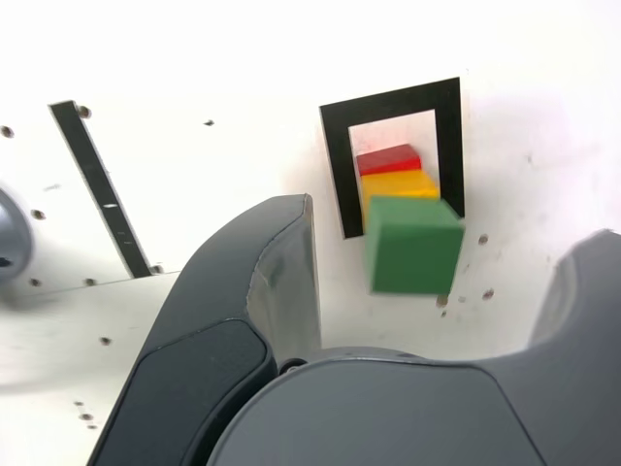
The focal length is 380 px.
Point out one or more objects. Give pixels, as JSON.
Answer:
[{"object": "green cube", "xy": [415, 244]}]

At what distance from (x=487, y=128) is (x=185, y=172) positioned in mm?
225

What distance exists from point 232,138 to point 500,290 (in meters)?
0.26

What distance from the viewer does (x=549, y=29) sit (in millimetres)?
243

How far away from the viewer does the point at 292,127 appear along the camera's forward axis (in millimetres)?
273

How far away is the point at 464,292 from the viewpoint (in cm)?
32.9

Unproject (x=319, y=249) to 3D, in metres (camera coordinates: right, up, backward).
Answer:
(0.010, -0.013, -0.315)

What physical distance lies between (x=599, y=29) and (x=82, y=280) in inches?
17.10

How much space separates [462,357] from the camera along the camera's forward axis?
1.184 ft

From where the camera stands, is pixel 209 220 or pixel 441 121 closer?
pixel 441 121

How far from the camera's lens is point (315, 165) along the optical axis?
0.28 meters

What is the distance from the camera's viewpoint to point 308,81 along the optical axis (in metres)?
0.26

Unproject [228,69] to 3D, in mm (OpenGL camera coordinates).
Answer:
(-54, 112, -258)

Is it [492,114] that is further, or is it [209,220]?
[209,220]

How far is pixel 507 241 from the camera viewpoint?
30.7 centimetres

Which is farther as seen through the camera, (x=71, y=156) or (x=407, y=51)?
(x=71, y=156)

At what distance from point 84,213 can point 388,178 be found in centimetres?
24.3

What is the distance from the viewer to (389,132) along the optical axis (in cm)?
27.3
